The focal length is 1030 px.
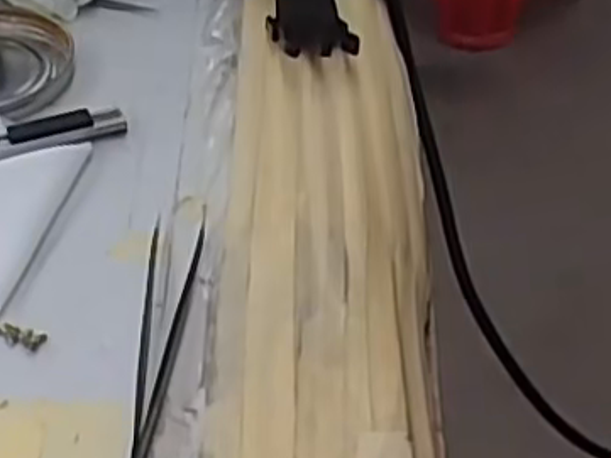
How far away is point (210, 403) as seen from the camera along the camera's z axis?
0.968 feet

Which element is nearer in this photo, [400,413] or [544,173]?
[400,413]

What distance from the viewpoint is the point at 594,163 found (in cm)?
176.1

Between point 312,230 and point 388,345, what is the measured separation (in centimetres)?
4.9

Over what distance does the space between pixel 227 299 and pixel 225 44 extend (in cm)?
15.0

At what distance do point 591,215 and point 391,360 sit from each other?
1.475 m

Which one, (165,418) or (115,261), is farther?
(115,261)

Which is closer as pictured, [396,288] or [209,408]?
[209,408]

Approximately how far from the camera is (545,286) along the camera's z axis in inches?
62.61

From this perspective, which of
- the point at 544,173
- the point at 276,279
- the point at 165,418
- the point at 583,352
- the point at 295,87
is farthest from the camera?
the point at 544,173

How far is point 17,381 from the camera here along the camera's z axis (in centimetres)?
29.8

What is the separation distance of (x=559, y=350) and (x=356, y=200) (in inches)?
49.83

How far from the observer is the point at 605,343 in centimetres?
157.7

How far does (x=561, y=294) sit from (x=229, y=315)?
1331 mm

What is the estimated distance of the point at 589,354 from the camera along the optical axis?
1.566m

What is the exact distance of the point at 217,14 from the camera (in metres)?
0.457

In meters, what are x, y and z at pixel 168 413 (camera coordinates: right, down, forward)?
(-0.039, 0.052, 0.290)

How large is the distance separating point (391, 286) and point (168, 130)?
0.369 feet

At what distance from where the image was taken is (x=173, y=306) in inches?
12.78

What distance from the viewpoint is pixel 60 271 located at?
32.8 cm

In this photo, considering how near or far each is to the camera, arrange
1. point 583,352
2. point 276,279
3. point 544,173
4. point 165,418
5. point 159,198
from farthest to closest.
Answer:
point 544,173 > point 583,352 > point 159,198 > point 276,279 > point 165,418

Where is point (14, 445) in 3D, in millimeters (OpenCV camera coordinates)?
(-81, 61, 280)

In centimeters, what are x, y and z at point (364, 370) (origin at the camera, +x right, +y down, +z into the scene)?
(1.7, 4.1, 30.7)
